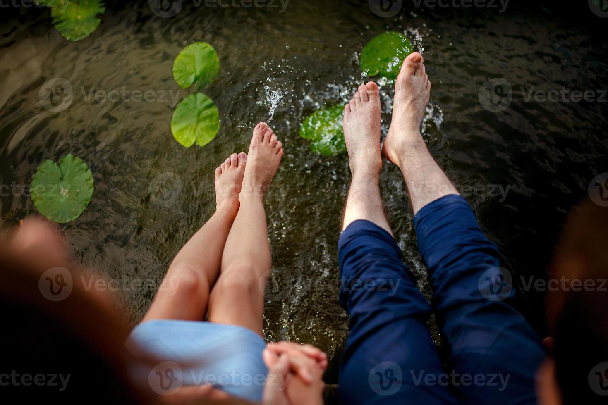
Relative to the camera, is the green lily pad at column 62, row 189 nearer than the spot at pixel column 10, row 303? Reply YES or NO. NO
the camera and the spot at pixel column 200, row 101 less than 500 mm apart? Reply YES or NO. NO
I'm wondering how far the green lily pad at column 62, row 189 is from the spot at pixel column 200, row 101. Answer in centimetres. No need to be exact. Around 41 cm.
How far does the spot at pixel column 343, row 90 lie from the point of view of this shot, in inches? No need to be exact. That's 44 in.
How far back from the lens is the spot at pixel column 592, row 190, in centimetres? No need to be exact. About 93 cm from the camera.
